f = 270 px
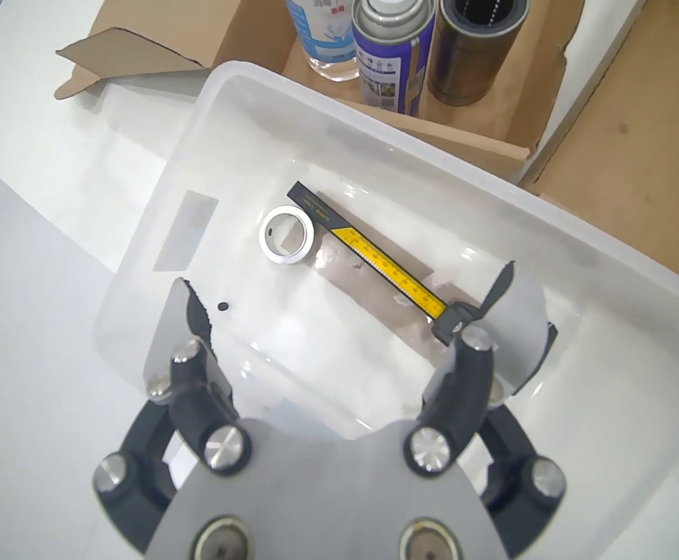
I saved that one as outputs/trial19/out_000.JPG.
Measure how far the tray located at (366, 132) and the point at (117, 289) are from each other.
Roughly 170mm in a straight line.
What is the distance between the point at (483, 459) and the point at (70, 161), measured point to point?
Estimated: 519mm.
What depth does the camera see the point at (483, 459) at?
I'd estimate 215mm.
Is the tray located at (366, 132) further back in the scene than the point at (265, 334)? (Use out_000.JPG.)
No
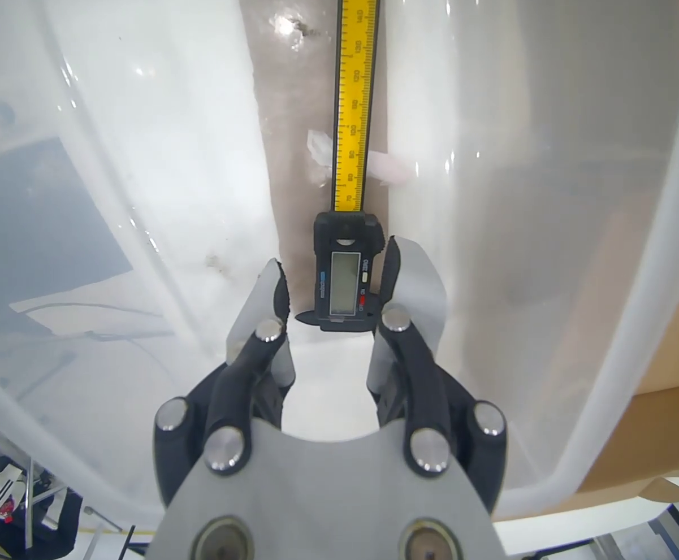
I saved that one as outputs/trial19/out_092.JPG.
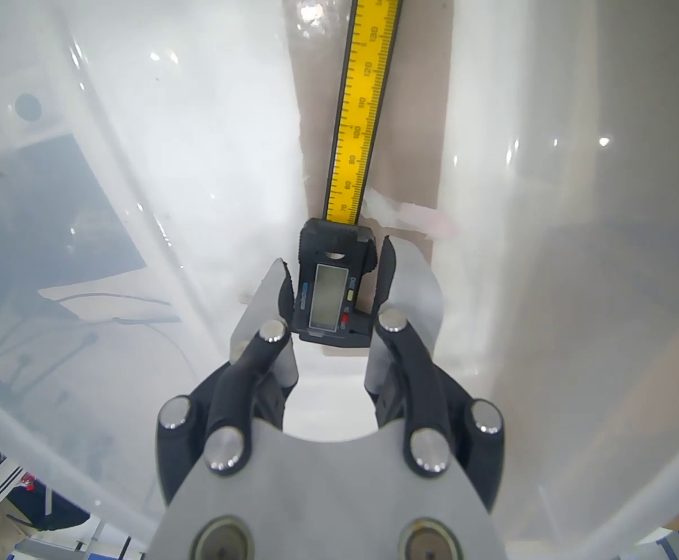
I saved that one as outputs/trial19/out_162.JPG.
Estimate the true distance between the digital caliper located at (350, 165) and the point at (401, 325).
That's roughly 64mm.
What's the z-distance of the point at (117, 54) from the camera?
It's 92mm away.
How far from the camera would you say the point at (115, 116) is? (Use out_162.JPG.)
Close to 106mm.
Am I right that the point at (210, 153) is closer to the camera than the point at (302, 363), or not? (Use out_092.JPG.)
Yes
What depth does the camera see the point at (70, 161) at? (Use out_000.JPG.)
Approximately 284mm.
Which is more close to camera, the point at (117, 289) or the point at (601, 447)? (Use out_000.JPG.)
The point at (117, 289) is closer.
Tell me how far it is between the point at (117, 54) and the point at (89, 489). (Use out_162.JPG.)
Around 174mm.
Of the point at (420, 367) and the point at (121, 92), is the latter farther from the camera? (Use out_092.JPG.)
Yes
